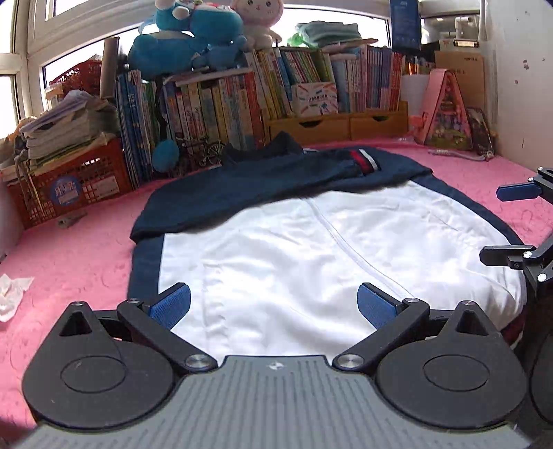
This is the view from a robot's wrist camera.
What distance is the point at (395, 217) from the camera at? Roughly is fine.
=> 0.30 meters, roughly.
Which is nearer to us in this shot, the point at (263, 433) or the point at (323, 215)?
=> The point at (263, 433) is the nearer one.
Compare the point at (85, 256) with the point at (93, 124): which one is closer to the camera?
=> The point at (85, 256) is in front.
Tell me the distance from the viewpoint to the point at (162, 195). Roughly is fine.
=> Approximately 0.42 meters.
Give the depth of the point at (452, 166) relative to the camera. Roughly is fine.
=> Somewhere near 0.48 meters.
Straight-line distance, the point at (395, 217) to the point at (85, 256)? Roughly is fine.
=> About 0.44 meters, straight-line.
